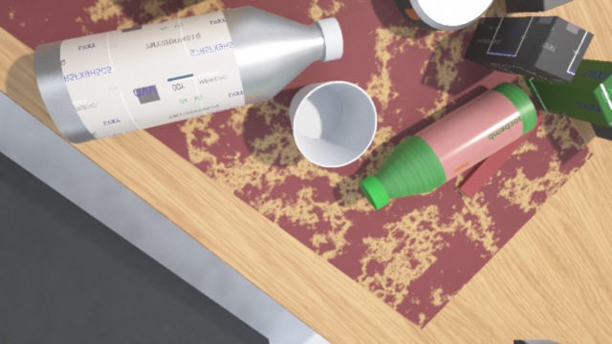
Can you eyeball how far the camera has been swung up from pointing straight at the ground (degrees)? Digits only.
25
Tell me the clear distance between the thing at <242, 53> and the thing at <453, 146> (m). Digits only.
0.101
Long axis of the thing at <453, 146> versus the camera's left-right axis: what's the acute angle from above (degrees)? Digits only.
28
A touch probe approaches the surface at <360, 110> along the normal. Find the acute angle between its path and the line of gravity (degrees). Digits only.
81
